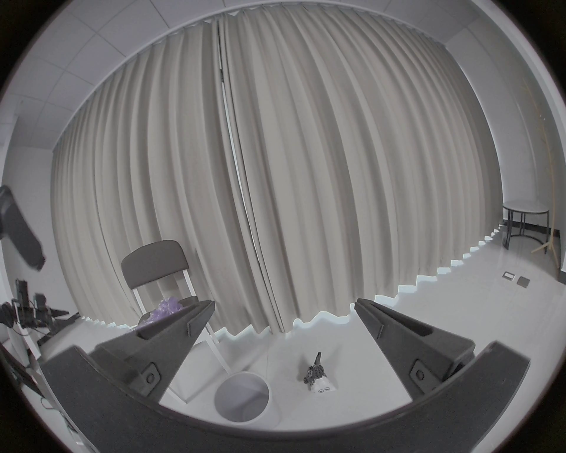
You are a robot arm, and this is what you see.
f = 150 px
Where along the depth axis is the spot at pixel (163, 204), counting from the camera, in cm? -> 84.2 cm.
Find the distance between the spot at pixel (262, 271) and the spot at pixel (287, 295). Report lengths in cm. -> 23.9 cm.
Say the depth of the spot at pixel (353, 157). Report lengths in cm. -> 78.8 cm.
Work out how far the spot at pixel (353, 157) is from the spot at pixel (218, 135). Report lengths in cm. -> 83.5 cm.
